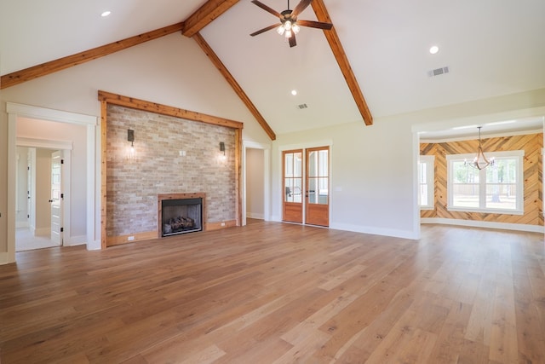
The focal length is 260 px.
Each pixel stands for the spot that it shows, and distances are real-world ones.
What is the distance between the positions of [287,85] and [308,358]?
19.9ft

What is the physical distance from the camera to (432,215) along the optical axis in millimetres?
8594

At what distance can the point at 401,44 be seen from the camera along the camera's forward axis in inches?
184

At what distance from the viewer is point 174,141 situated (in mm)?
6309

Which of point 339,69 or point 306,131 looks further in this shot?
point 306,131

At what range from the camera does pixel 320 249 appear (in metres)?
4.91

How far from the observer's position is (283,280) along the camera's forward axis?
10.9 feet

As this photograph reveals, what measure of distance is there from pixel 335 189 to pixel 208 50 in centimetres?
503

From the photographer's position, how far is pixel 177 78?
20.3 feet

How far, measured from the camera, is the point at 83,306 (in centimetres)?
262

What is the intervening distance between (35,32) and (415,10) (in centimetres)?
535

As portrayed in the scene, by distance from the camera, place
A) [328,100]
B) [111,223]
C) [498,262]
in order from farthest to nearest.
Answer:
[328,100]
[111,223]
[498,262]

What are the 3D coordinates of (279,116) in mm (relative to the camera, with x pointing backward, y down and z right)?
(-7797, -1993, 220)

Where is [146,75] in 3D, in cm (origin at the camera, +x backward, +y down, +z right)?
(-567, -235, -277)

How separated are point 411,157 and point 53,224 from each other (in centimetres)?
821

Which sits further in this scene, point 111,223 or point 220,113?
point 220,113

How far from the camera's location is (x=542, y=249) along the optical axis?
16.4ft

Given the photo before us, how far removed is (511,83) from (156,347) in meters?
6.60

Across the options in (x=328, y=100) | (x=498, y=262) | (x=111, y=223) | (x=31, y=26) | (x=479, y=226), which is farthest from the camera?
(x=479, y=226)

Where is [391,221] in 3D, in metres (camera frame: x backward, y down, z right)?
(-6.20, 0.95, 2.87)

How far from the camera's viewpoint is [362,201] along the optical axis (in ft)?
21.9

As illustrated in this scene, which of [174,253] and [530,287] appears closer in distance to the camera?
[530,287]

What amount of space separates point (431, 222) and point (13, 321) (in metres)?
9.85
